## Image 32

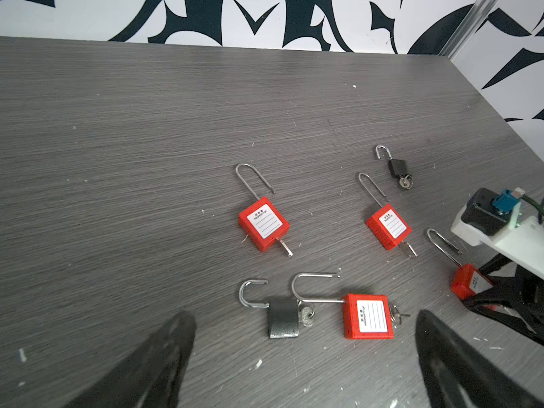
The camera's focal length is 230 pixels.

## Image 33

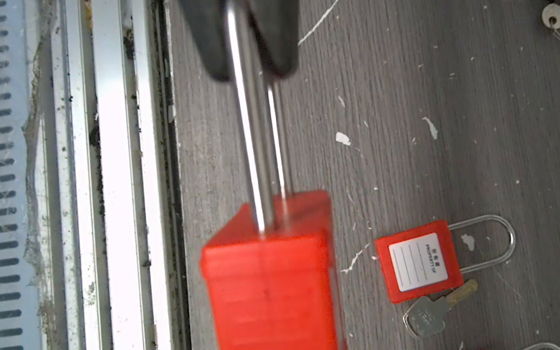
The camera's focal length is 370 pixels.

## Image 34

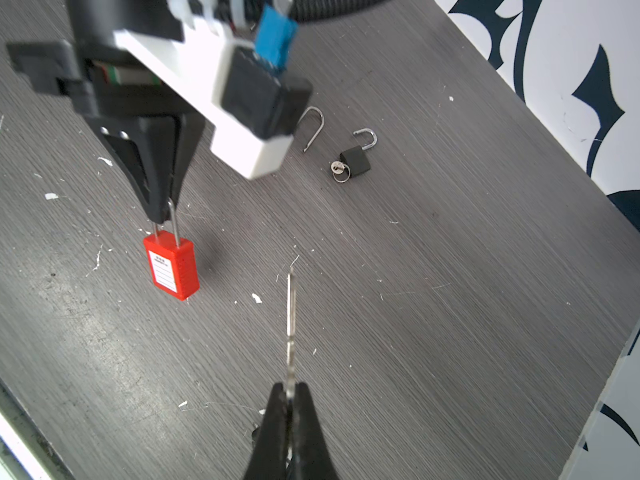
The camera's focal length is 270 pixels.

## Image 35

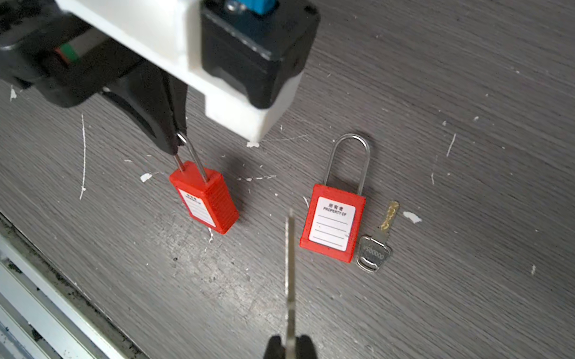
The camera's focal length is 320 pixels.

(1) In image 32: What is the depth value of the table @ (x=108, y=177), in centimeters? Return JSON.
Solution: {"answer_cm": 27.7}
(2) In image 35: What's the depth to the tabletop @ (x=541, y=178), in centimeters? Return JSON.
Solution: {"answer_cm": 21.5}
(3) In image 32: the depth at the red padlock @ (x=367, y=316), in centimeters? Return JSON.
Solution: {"answer_cm": 22.5}
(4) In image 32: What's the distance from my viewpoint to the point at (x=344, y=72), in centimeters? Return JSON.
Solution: {"answer_cm": 45.8}
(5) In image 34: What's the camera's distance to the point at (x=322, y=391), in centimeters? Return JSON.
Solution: {"answer_cm": 28.5}
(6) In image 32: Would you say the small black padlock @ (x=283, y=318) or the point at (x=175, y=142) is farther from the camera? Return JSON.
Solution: {"answer": "point at (x=175, y=142)"}
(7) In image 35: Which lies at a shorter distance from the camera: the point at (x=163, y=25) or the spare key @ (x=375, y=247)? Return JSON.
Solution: {"answer": "point at (x=163, y=25)"}
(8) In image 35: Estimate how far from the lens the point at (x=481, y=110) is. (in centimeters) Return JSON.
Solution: {"answer_cm": 22.7}
